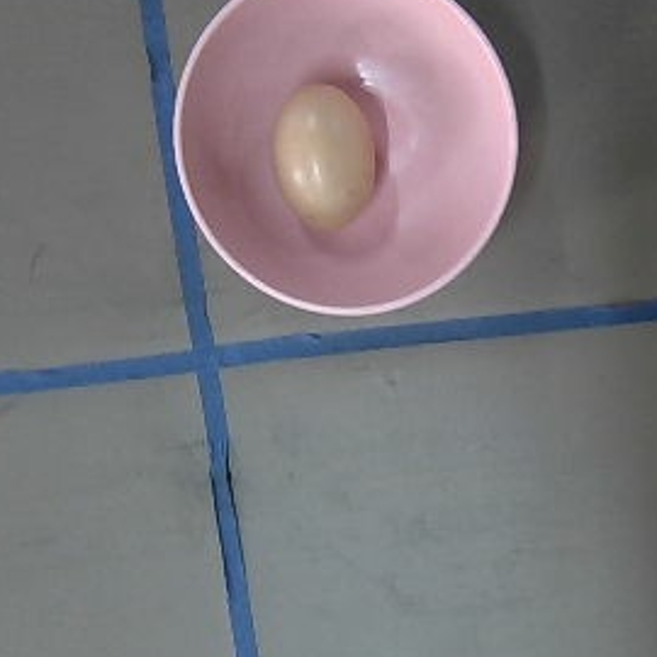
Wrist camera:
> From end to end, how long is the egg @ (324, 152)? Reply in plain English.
60 millimetres or so.
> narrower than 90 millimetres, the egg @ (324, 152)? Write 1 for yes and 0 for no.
1
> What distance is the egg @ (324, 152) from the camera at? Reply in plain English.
466 millimetres from the camera.
